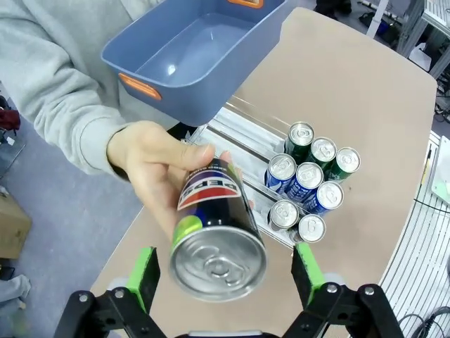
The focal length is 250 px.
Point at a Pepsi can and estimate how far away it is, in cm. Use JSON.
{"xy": [280, 172], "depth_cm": 45.8}
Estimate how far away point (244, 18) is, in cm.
44.3
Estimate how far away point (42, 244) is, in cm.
147.2
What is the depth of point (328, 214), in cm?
56.0
